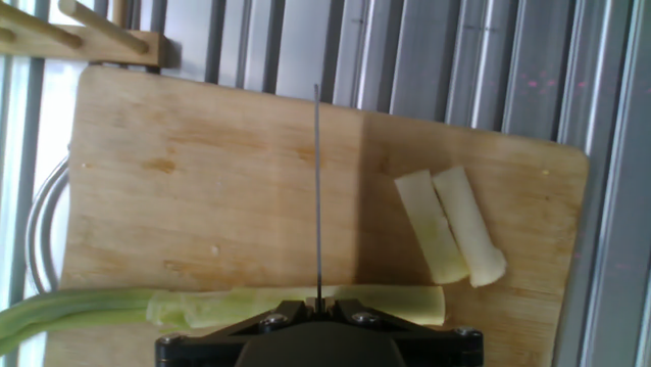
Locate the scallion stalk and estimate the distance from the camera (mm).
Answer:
(254, 305), 293 mm

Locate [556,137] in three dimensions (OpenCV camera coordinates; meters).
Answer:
(0.157, -0.031, 0.313)

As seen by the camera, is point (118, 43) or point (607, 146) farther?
point (607, 146)

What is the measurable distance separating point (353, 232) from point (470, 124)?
0.108 metres

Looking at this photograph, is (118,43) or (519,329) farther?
(519,329)

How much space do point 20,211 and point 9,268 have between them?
0.133ft

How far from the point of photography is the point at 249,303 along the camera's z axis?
293 millimetres

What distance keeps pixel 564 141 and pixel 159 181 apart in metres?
0.273

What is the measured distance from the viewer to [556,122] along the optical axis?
31.3cm

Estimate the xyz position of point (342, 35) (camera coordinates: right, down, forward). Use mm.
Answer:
(11, -99, 309)

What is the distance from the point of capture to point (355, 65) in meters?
0.310

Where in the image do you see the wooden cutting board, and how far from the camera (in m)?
(234,184), 0.304 m

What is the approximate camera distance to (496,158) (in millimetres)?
301

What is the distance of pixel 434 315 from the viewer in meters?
0.292

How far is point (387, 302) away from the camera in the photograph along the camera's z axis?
0.296 metres

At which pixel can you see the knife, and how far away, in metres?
[317,194], 0.296 metres

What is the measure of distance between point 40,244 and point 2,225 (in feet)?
0.095

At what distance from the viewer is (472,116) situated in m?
0.312

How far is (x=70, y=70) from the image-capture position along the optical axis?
31.2 cm
